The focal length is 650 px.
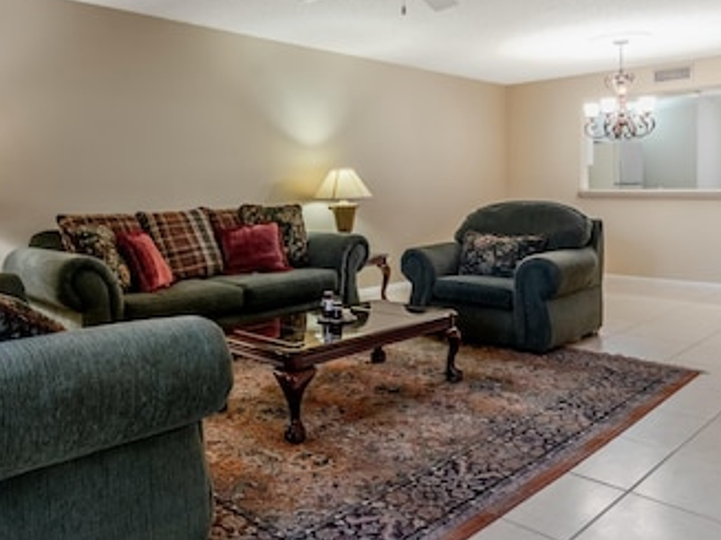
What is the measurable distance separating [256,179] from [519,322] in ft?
8.16

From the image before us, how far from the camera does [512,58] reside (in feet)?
20.7

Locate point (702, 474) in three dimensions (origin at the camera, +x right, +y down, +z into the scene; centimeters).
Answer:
(126, 75, 257)

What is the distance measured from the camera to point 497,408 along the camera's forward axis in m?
3.22

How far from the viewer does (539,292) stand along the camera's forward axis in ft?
13.4

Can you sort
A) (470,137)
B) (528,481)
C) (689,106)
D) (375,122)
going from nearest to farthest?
(528,481) < (375,122) < (470,137) < (689,106)

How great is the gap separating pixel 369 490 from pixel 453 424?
29.0 inches

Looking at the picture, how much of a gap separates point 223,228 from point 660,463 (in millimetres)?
3220

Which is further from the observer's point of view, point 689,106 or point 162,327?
point 689,106

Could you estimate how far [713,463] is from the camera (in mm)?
2662

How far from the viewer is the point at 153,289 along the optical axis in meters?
3.91

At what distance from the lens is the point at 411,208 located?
6889 millimetres

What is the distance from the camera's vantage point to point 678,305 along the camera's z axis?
595 cm

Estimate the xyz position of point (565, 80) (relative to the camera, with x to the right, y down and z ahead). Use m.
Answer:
(2.36, -2.21, 7.45)

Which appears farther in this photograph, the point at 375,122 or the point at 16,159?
the point at 375,122

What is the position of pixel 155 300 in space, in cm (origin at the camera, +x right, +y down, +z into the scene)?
(-117, 17, 368)

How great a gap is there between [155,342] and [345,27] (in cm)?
394

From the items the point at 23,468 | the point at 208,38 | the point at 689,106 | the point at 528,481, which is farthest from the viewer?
the point at 689,106

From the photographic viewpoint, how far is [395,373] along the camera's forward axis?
3774mm

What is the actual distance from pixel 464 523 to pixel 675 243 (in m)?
5.68

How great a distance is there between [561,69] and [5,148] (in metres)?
5.54

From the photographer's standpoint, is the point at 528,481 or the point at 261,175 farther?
the point at 261,175

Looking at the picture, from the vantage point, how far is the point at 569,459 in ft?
8.82
